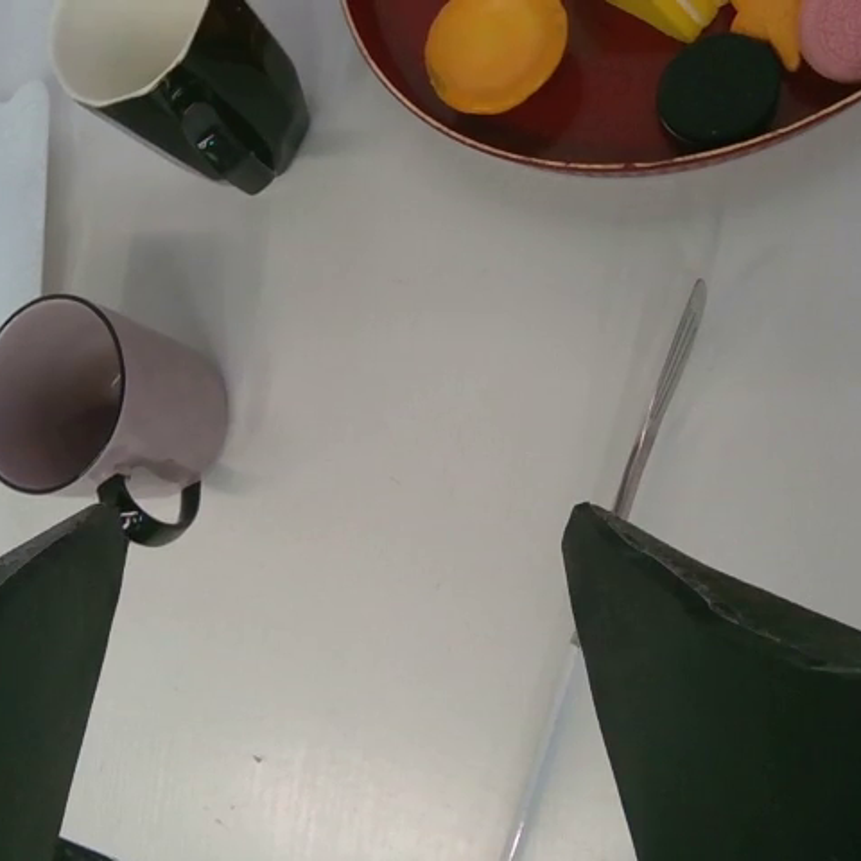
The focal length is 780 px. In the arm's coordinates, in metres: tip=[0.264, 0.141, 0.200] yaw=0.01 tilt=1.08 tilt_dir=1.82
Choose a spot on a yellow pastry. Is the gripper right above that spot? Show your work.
Yellow pastry: at (495, 43)
Where the gripper would land: (539, 529)
Offset right in the picture ≈ -0.006 m
Offset up in the picture ≈ 0.209 m
Picture right, in the arm's axes = (cos(yaw), sin(yaw)) = (cos(0.01), sin(0.01)) = (1.000, 0.010)
Picture up, in the arm's axes = (-sin(yaw), cos(yaw)) = (-0.010, 1.000)
Move = offset right · picture right + offset up · picture up = -0.006 · (1.000, 0.010) + 0.209 · (-0.010, 1.000) = (-0.008, 0.209) m
New position = tip + move = (0.264, 0.141) + (-0.008, 0.209) = (0.256, 0.350) m
Length of the move = √((-0.008)² + 0.209²) = 0.209 m
Lined up (within 0.02 m)? 0.209 ≥ 0.02, so no
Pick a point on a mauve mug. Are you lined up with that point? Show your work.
Mauve mug: at (126, 429)
Where the gripper would land: (539, 529)
Offset right in the picture ≈ -0.157 m
Offset up in the picture ≈ 0.043 m
Picture right, in the arm's axes = (cos(yaw), sin(yaw)) = (cos(0.01), sin(0.01)) = (1.000, 0.010)
Picture up, in the arm's axes = (-sin(yaw), cos(yaw)) = (-0.010, 1.000)
Move = offset right · picture right + offset up · picture up = -0.157 · (1.000, 0.010) + 0.043 · (-0.010, 1.000) = (-0.157, 0.041) m
New position = tip + move = (0.264, 0.141) + (-0.157, 0.041) = (0.107, 0.182) m
Length of the move = √((-0.157)² + 0.041²) = 0.162 m
Lined up (within 0.02 m)? 0.162 ≥ 0.02, so no
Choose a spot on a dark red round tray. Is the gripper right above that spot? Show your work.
Dark red round tray: at (585, 130)
Where the gripper would land: (539, 529)
Offset right in the picture ≈ 0.027 m
Offset up in the picture ≈ 0.174 m
Picture right, in the arm's axes = (cos(yaw), sin(yaw)) = (cos(0.01), sin(0.01)) = (1.000, 0.010)
Picture up, in the arm's axes = (-sin(yaw), cos(yaw)) = (-0.010, 1.000)
Move = offset right · picture right + offset up · picture up = 0.027 · (1.000, 0.010) + 0.174 · (-0.010, 1.000) = (0.025, 0.174) m
New position = tip + move = (0.264, 0.141) + (0.025, 0.174) = (0.289, 0.315) m
Length of the move = √(0.025² + 0.174²) = 0.176 m
Lined up (within 0.02 m)? 0.176 ≥ 0.02, so no
